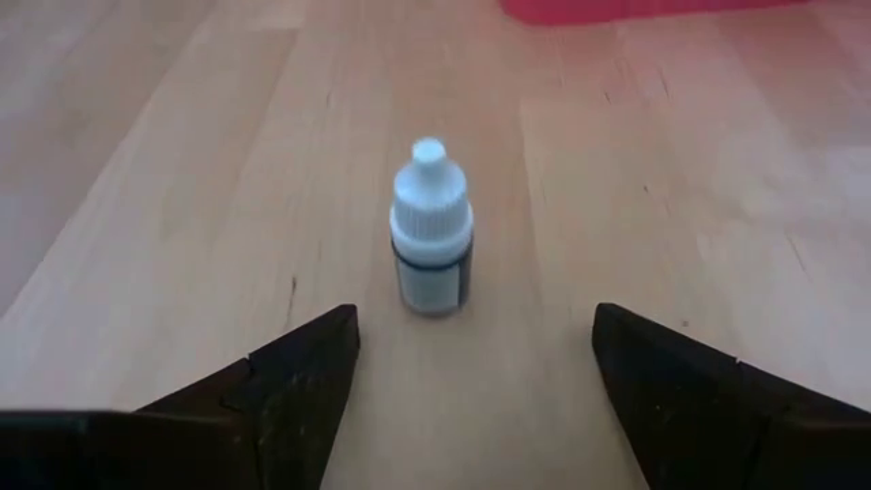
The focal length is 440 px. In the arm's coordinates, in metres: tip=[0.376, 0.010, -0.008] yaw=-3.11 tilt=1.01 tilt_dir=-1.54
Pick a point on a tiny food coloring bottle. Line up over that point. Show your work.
Tiny food coloring bottle: at (432, 233)
Spot straight below the gripper: (480, 326)
Error right in the image ≈ -0.011 m
Error up in the image ≈ 0.004 m
Image right, in the arm's axes = (cos(yaw), sin(yaw)) = (cos(-3.11), sin(-3.11)) = (-1.000, -0.032)
Image up, in the arm's axes = (-sin(yaw), cos(yaw)) = (0.032, -1.000)
Move = error right · image right + error up · image up = -0.011 · (-1.000, -0.032) + 0.004 · (0.032, -1.000) = (0.011, -0.004) m
Goal = tip + move = (0.376, 0.010) + (0.011, -0.004) = (0.387, 0.006) m
Length of the move = √(0.011² + (-0.004)²) = 0.012 m
Lined up before moving (within 0.02 m)? 0.012 < 0.02, so yes
